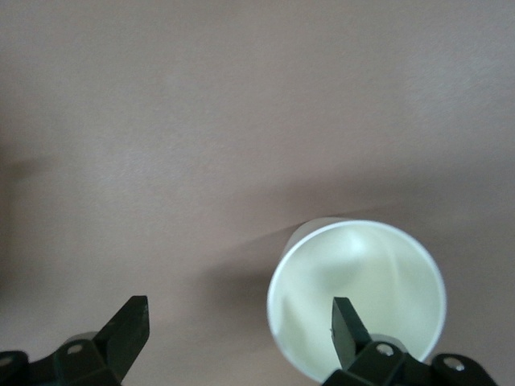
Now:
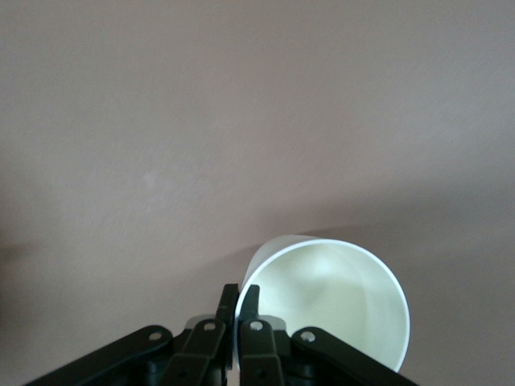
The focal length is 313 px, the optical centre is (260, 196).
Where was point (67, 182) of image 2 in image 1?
[78, 88]
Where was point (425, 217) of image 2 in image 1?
[483, 118]
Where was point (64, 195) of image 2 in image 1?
[76, 103]
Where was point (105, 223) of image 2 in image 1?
[124, 134]
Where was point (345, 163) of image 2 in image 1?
[394, 58]
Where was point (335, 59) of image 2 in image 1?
out of view
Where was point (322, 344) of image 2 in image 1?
on the gripper
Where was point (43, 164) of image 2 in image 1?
[50, 68]
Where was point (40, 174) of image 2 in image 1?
[47, 79]
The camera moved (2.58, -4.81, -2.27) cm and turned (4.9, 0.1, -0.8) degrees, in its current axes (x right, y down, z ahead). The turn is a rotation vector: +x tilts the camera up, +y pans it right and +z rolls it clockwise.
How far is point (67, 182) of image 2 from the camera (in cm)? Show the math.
Same point in image 1: (78, 88)
Lens distortion: small
With the camera's turn undone = (78, 88) rotated by (-4.9, -0.1, 0.8) degrees = (83, 115)
Disparity in y = 115 - 182 = -67 px
Pixels from centre = 115 - 196 = -81 px
Depth = (focal length · move down - pixels from centre · move ahead) / disparity = (313 · (-4.81) - (-81) · (-2.27)) / (-67) = (-1505.53 - 183.87) / (-67) = -1689.4 / (-67) = 25.2 cm
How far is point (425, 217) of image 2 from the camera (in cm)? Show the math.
Same point in image 1: (483, 118)
Lens distortion: small
With the camera's turn undone = (483, 118) rotated by (-4.9, -0.1, 0.8) degrees = (479, 149)
Disparity in y = 149 - 217 = -68 px
Pixels from centre = 149 - 196 = -47 px
Depth = (focal length · move down - pixels from centre · move ahead) / disparity = (313 · (-4.81) - (-47) · (-2.27)) / (-68) = (-1505.53 - 106.69) / (-68) = -1612.22 / (-68) = 23.7 cm
